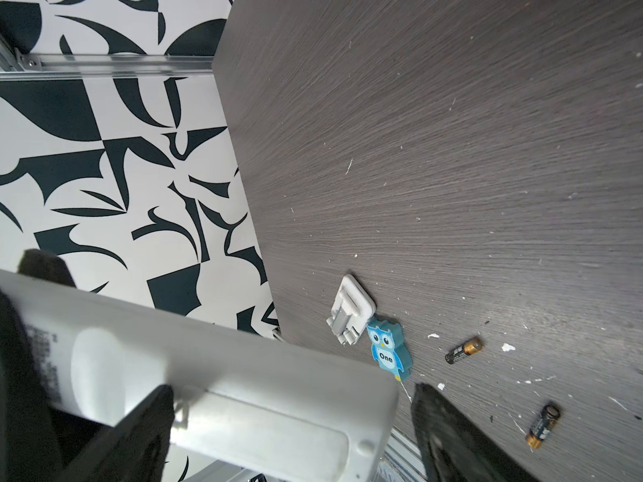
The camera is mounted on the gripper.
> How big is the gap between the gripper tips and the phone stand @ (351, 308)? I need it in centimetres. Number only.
31.2
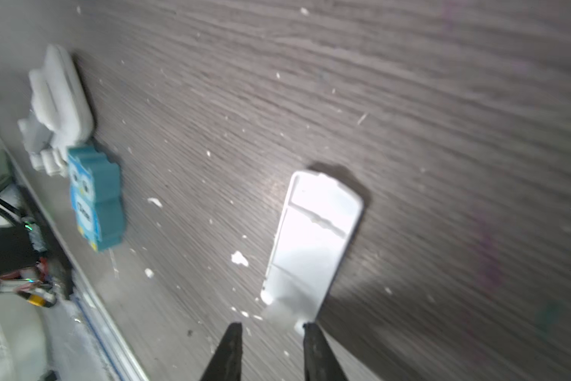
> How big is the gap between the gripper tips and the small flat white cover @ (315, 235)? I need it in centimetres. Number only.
3.8
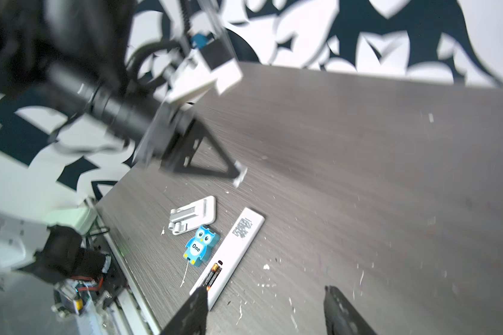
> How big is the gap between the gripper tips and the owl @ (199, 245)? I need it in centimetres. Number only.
34.9
